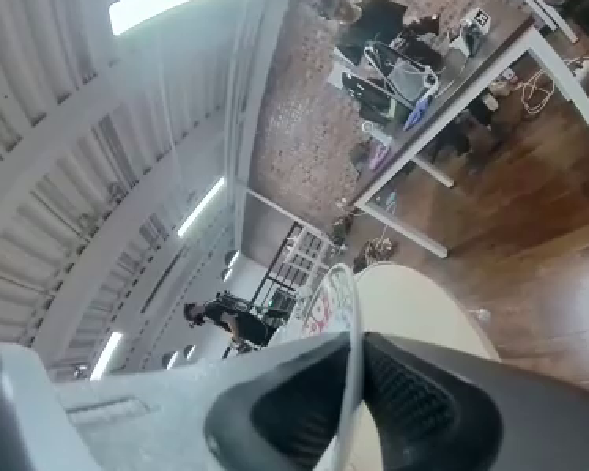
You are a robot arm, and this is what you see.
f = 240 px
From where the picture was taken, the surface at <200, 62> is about 247 cm away.
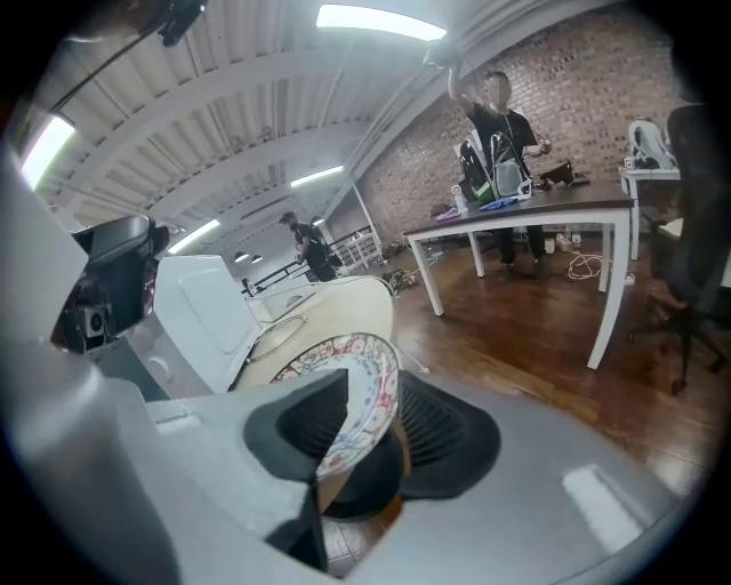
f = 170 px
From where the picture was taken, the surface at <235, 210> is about 340 cm away.
